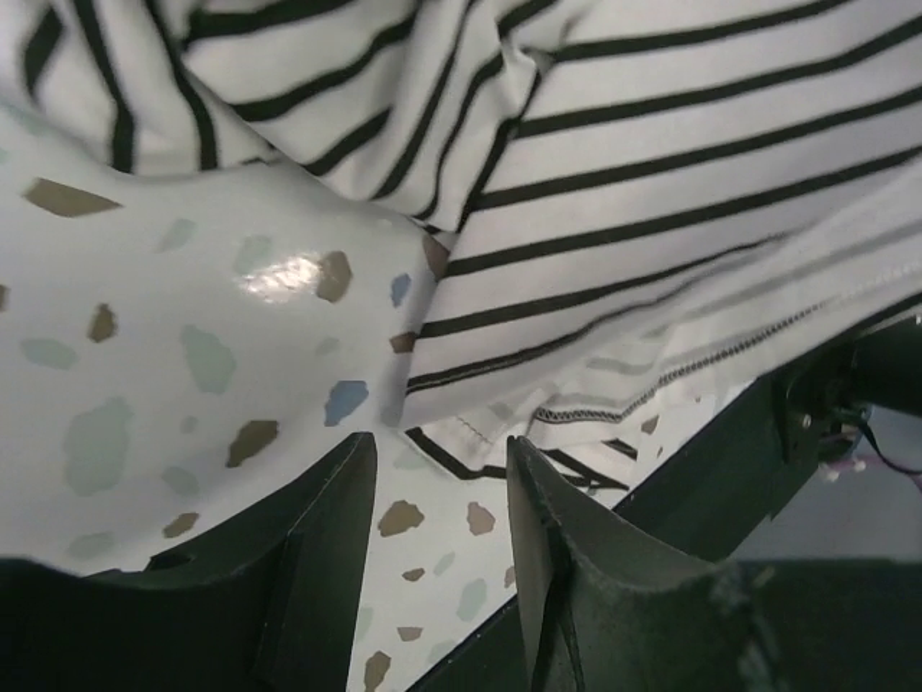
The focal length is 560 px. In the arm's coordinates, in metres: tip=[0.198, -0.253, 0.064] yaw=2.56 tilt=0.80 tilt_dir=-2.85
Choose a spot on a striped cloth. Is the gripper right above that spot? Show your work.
Striped cloth: at (677, 180)
Going straight down, the gripper lands at: (357, 387)
Offset right in the picture ≈ 0.091 m
Offset up in the picture ≈ 0.068 m
Picture right, in the arm's axes = (cos(yaw), sin(yaw)) = (cos(2.56), sin(2.56)) = (-0.836, 0.549)
Picture up, in the arm's axes = (-sin(yaw), cos(yaw)) = (-0.549, -0.836)
Move = offset right * picture right + offset up * picture up = 0.091 * (-0.836, 0.549) + 0.068 * (-0.549, -0.836) = (-0.113, -0.007) m
New position = tip + move = (0.198, -0.253) + (-0.113, -0.007) = (0.085, -0.260) m
Length of the move = sqrt((-0.113)^2 + (-0.007)^2) = 0.113 m
Lined up (within 0.02 m)? 0.113 >= 0.02, so no
